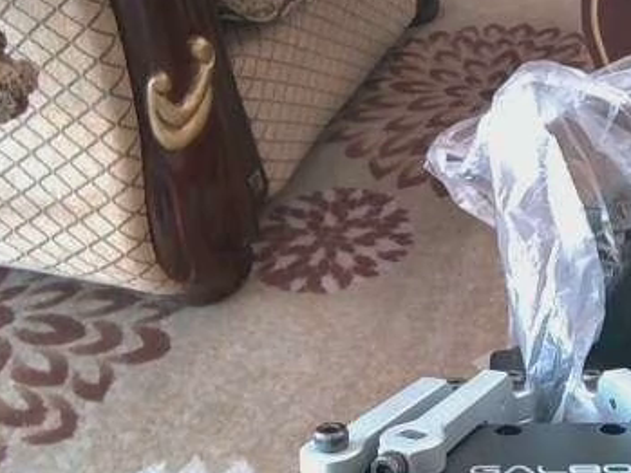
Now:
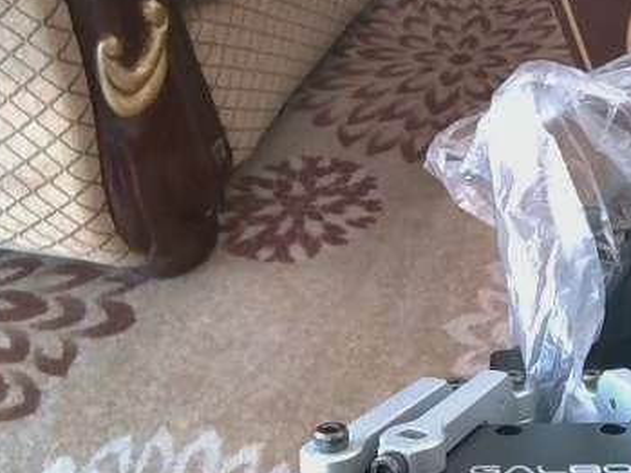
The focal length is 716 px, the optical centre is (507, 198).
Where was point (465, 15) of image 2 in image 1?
[495, 50]
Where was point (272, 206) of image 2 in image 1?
[304, 237]
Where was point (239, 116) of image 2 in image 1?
[276, 148]
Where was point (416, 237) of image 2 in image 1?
[446, 271]
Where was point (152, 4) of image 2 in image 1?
[200, 41]
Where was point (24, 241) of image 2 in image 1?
[67, 267]
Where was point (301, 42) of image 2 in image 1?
[336, 76]
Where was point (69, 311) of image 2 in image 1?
[106, 336]
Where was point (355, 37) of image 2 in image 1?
[387, 69]
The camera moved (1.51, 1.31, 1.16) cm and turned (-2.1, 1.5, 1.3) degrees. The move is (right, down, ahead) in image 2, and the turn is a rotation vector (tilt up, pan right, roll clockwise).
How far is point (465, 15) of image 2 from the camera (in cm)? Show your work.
Same point in image 1: (495, 50)
Lens distortion: small
Without the rotation = (495, 50) rotated by (2.1, -1.5, -1.3) degrees = (472, 23)
Disparity in y = 23 - 15 = 8 px, too small to triangulate
Estimated depth: about 137.4 cm
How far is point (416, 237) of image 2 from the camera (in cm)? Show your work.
Same point in image 1: (446, 271)
Lens distortion: small
Without the rotation = (446, 271) rotated by (2.1, -1.5, -1.3) degrees = (429, 246)
Disparity in x = 429 - 416 = 13 px
Pixels from centre = 429 - 507 = -78 px
Depth = (focal length * move right - pixels from centre * move ahead) / disparity = (716 * 1.51 - (-78) * 1.16) / 13 = (1081.16 - (-90.48)) / 13 = 1171.64 / 13 = 90.1 cm
